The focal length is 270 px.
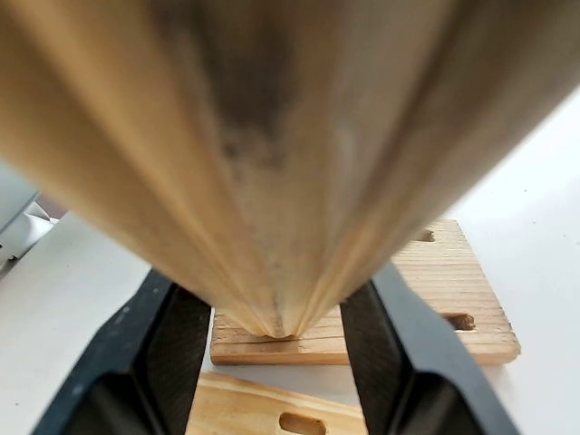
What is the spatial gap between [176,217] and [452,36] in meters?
0.049

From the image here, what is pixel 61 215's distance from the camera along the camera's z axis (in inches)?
11.79

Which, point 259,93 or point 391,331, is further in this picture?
point 391,331

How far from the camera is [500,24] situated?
35mm

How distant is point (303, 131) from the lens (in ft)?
0.132

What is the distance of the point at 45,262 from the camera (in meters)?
0.263

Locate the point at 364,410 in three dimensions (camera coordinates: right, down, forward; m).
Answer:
(0.022, 0.047, 0.073)

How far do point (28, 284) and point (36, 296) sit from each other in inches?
0.70

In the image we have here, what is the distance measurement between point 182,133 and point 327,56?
0.88 inches

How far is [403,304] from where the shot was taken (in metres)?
0.063

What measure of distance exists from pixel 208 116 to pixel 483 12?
0.124 ft

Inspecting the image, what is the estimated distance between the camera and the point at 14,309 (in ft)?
0.767

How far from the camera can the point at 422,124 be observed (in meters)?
0.041

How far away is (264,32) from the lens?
0.034 metres

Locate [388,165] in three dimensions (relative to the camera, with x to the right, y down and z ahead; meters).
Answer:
(0.017, -0.011, 0.045)

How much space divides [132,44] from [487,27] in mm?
45

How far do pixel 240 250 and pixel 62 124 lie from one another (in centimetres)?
3.5

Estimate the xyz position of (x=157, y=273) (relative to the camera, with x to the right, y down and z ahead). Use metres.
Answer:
(-0.033, 0.011, 0.073)

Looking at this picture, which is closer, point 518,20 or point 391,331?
point 518,20

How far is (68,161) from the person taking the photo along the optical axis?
4.2cm
